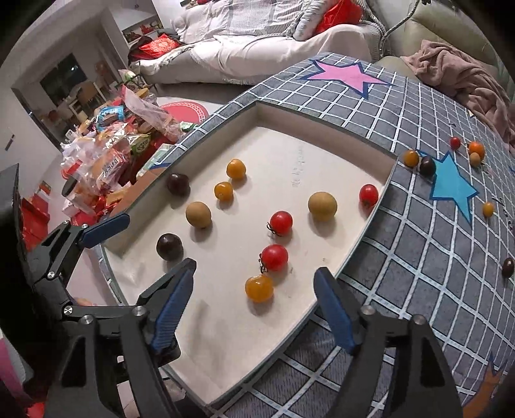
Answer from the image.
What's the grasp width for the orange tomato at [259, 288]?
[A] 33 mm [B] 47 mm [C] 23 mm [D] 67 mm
[C]
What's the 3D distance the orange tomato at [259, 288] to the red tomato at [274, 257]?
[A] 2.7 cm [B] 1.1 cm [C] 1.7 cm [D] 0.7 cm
[A]
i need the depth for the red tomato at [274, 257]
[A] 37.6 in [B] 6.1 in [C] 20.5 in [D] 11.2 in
[B]
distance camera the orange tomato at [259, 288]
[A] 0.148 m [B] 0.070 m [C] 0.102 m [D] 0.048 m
[A]
